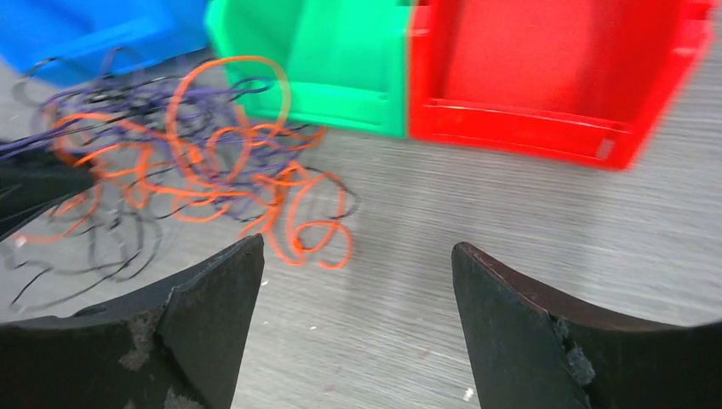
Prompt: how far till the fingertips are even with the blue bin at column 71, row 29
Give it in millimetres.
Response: 244 mm

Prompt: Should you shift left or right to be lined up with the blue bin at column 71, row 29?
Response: left

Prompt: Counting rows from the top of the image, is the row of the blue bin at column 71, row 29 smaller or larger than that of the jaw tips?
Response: smaller

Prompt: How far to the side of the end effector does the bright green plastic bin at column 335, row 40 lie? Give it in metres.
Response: 0.019 m to the left

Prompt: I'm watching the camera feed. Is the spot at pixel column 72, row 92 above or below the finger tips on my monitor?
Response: above

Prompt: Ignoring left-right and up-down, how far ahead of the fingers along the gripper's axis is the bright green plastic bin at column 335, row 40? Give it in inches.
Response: 7.4 in

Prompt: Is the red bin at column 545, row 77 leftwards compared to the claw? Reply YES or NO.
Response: NO

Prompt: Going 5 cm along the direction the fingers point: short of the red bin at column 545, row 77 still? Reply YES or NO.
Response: YES

